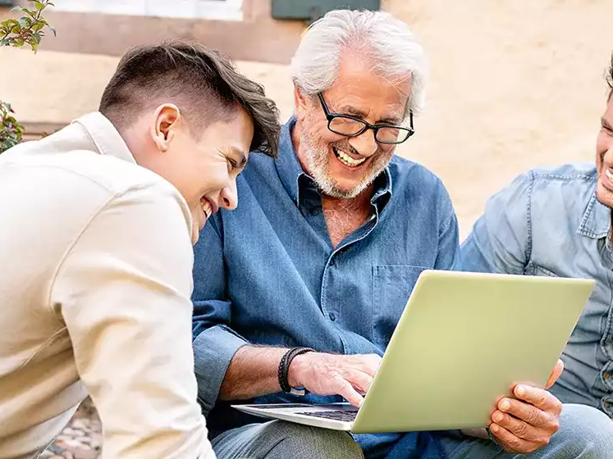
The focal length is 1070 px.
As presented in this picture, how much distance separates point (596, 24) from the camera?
466 cm

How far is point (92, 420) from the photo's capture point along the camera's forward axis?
4.03m

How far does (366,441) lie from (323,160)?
717 millimetres

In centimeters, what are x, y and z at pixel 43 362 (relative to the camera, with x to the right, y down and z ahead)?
(-41, 21, 168)

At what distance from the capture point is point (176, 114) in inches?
75.4

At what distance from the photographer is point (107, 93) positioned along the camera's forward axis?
206 cm

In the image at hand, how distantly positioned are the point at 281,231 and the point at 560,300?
2.62ft

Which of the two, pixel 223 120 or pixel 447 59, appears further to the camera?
pixel 447 59

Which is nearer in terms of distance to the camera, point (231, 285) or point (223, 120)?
point (223, 120)

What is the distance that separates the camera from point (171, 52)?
2058 mm

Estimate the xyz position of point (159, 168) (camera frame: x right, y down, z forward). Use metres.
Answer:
(-0.26, -0.11, 1.90)

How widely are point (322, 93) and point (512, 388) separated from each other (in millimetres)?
922

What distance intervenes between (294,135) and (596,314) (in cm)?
110

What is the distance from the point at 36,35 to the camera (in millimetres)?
2950

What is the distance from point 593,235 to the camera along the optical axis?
3242 millimetres

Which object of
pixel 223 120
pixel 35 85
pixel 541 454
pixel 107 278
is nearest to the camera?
pixel 107 278

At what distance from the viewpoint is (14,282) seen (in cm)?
156

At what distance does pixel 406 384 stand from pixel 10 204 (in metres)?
0.90

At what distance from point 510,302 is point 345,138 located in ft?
2.55

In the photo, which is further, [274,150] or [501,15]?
[501,15]

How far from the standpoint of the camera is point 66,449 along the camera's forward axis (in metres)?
3.88

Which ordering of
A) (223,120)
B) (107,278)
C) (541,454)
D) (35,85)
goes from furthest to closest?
(35,85), (541,454), (223,120), (107,278)

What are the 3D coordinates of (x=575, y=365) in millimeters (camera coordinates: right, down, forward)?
(828, 418, 3280)
